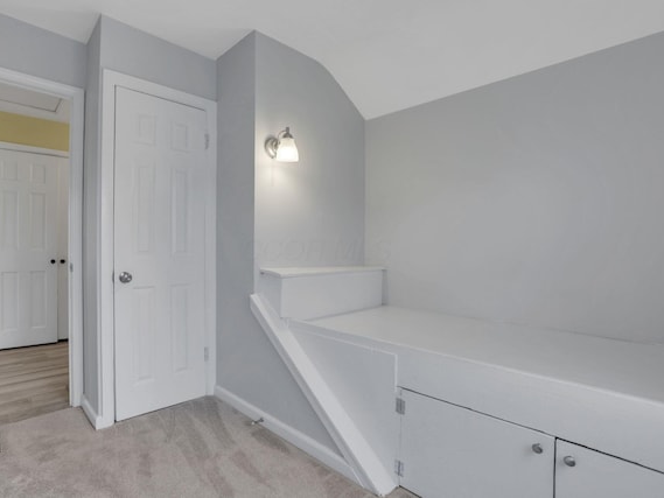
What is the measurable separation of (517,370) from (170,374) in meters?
1.99

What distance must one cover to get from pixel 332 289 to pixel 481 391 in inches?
40.4

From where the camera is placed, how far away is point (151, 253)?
7.24 ft

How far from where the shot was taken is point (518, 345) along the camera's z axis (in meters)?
1.60

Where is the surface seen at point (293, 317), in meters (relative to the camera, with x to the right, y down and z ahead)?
(-0.21, 0.38, 2.00)

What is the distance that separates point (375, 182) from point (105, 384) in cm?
212

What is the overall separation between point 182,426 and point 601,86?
276 centimetres

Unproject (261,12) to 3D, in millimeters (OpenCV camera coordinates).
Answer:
(-382, -1282, 1974)

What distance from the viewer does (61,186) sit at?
372cm

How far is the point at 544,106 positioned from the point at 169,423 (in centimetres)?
267

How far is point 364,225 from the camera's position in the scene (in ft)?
8.94

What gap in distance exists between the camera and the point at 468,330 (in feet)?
6.13

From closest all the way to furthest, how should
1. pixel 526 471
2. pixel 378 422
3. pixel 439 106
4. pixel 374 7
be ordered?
pixel 526 471, pixel 378 422, pixel 374 7, pixel 439 106

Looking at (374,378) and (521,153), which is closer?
(374,378)

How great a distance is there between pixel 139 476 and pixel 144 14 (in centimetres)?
235

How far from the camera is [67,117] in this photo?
11.8 feet

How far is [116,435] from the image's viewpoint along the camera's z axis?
1940 millimetres

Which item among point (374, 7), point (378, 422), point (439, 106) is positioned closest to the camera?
point (378, 422)

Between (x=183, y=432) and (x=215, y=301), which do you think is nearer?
(x=183, y=432)

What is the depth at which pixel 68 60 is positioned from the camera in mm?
2171

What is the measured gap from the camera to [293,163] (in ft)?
7.52

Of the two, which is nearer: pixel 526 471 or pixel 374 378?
pixel 526 471

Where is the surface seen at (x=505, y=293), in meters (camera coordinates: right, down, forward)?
(0.94, 0.24, 2.05)
